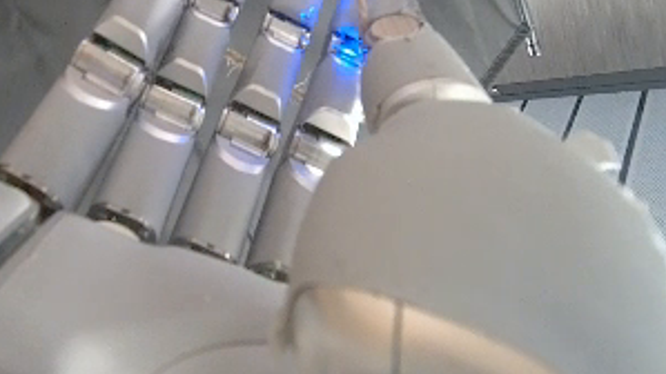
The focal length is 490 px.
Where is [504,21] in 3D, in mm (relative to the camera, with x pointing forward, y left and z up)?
(1049, -327, 309)

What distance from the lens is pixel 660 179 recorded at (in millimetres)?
1744

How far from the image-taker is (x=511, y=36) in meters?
1.07

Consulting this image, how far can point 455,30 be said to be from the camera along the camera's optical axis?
917 millimetres

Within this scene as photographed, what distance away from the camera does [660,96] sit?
2.05m

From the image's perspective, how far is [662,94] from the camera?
2.05 m

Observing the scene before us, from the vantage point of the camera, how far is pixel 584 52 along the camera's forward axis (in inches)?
85.96

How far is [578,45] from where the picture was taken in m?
2.18

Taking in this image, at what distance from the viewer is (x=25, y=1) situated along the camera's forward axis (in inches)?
14.63

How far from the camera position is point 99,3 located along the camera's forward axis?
1.387ft
